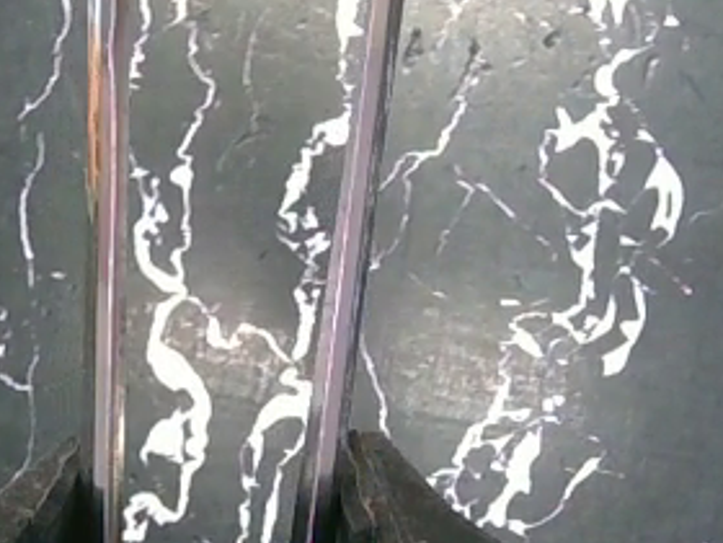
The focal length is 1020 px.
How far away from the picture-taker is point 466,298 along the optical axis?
1.212ft

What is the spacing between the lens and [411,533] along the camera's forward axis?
9.8 centimetres

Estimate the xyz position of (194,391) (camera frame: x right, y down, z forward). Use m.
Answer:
(-0.062, 0.044, 0.369)

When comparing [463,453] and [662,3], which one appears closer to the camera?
[662,3]

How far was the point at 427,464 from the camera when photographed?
37.9 centimetres

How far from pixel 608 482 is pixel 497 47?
6.45 inches

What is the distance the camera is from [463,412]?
37.7cm

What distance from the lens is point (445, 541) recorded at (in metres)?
0.10

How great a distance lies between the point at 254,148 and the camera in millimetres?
356

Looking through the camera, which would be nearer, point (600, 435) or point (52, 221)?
point (52, 221)

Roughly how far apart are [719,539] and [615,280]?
0.11 meters

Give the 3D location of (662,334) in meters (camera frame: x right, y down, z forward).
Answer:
(0.108, 0.023, 0.376)

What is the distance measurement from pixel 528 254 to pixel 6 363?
0.634ft

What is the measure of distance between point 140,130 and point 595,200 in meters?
0.16

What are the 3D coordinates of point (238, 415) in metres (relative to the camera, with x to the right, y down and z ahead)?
(-0.046, 0.053, 0.372)

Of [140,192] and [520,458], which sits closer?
[140,192]

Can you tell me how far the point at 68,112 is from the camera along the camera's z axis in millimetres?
350

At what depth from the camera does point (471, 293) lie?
369 mm

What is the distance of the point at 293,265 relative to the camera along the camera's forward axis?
1.193ft

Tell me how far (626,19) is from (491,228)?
0.271ft

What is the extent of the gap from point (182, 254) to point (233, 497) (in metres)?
0.09
